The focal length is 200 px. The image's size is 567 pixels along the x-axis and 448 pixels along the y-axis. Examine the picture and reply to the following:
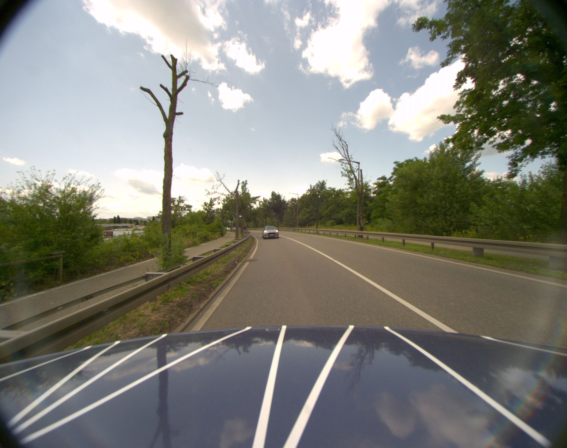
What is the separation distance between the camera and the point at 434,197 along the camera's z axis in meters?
16.8

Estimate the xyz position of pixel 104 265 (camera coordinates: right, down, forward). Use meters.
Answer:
(-6.18, 1.35, 6.84)

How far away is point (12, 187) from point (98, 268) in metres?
3.00

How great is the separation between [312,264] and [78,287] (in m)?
7.90

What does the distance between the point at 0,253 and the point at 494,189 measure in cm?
3087

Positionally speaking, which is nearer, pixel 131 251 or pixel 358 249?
pixel 131 251

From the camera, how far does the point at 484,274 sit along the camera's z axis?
6.53 m

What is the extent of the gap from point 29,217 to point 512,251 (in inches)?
793

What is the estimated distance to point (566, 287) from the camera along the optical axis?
16.2 feet

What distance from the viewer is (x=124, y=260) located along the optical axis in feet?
25.4

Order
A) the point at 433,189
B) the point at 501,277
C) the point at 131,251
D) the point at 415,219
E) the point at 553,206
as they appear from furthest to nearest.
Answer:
the point at 415,219
the point at 433,189
the point at 553,206
the point at 131,251
the point at 501,277

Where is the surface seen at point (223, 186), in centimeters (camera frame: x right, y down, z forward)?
(-521, -333, 1688)

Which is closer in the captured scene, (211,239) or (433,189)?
(433,189)

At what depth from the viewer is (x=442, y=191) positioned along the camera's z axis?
1442 cm

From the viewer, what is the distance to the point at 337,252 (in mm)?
13447

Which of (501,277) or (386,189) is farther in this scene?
(386,189)

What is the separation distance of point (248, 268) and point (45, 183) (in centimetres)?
610

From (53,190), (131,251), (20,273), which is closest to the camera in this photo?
(20,273)

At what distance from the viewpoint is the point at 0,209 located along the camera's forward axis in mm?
4480

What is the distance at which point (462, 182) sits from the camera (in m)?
14.1

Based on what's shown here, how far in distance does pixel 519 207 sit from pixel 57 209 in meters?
20.0

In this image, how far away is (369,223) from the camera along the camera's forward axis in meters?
40.7

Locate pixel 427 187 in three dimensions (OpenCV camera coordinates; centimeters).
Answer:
(1102, -296, 1539)
